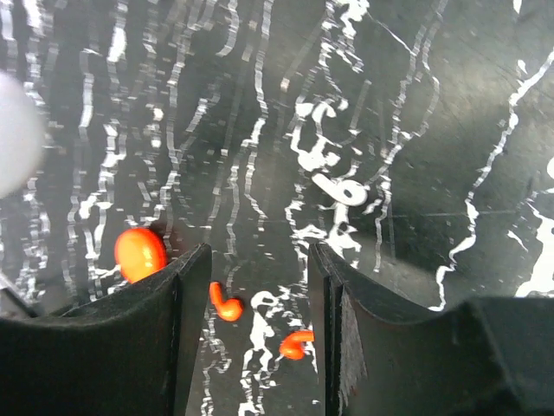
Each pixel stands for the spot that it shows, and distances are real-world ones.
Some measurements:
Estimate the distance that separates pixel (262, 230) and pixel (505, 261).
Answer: Around 14.0 cm.
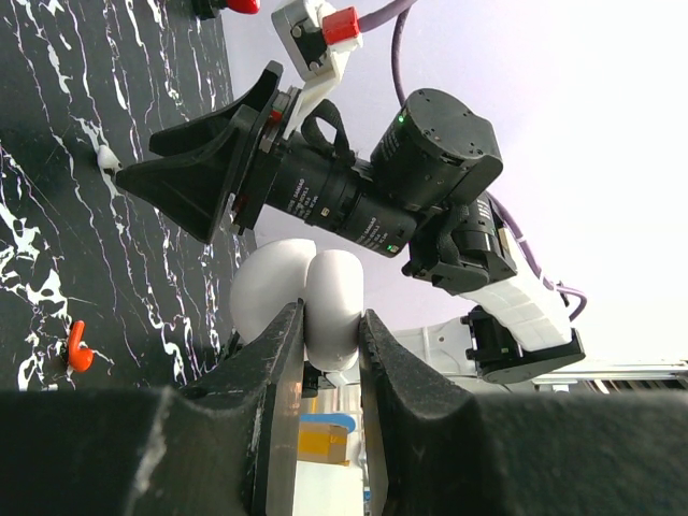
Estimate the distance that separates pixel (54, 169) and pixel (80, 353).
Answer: Around 11.8 cm.
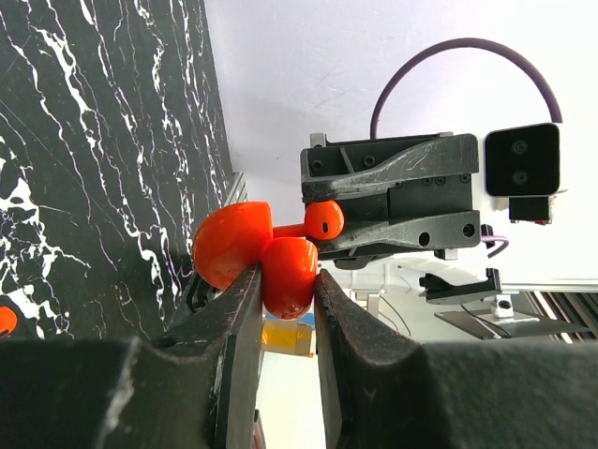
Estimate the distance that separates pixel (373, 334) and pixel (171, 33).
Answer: Around 50.3 cm.
